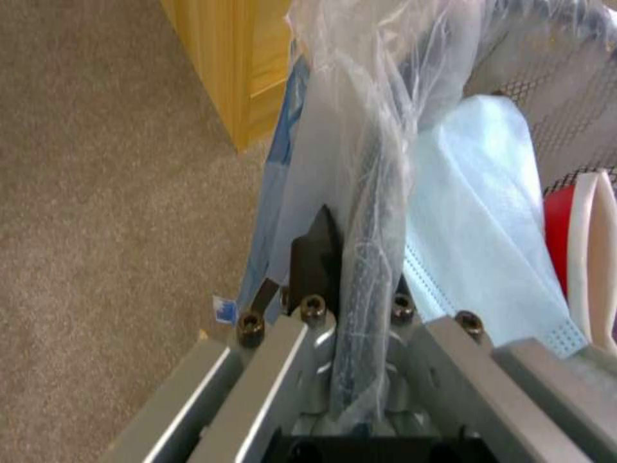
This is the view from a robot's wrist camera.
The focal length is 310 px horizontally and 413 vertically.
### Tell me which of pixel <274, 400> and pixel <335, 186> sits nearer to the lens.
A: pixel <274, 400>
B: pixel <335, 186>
A

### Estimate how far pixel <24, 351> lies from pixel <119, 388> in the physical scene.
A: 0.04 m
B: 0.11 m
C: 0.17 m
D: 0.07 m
B

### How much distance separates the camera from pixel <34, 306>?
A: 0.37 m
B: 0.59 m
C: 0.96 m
A

